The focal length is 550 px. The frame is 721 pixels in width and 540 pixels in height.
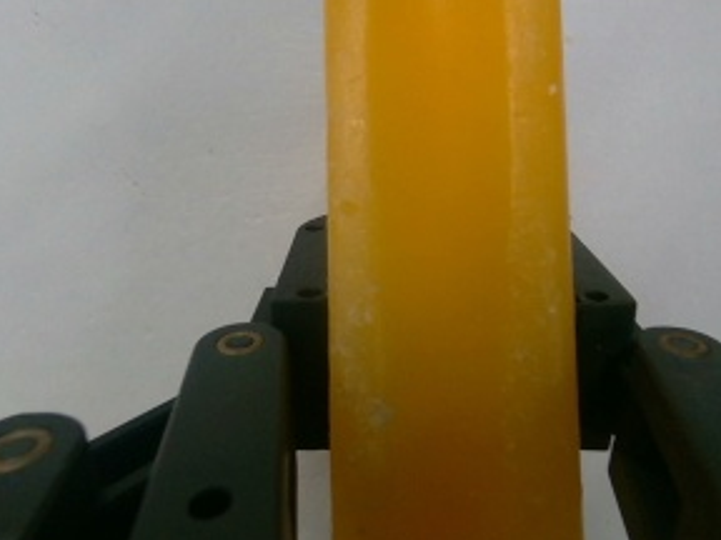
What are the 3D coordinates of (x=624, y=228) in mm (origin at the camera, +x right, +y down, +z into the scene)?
(65, -10, 130)

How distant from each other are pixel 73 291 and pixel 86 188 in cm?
2.5

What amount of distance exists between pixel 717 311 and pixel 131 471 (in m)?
0.131

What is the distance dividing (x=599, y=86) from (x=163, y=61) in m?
0.109

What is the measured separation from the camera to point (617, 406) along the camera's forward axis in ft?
0.260

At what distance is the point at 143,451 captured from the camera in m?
0.074

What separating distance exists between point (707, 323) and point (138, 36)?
0.518 ft

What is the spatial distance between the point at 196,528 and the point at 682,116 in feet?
0.460

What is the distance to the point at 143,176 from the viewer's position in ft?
0.447

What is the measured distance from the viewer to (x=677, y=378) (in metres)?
0.067

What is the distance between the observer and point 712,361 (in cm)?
7.0

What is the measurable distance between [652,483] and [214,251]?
0.104 metres

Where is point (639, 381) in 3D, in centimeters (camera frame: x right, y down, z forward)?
(3.8, 1.5, 7.2)

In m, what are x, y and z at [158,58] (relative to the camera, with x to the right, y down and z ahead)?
(-0.050, -0.053, 0.138)

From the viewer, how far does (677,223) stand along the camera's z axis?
0.425 ft

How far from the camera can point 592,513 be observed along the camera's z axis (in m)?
0.112

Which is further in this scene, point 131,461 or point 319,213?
point 319,213

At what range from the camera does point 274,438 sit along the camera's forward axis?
6.1 centimetres

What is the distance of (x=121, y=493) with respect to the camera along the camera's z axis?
0.067m

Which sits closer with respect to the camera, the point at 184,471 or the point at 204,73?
the point at 184,471

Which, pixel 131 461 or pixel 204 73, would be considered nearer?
pixel 131 461
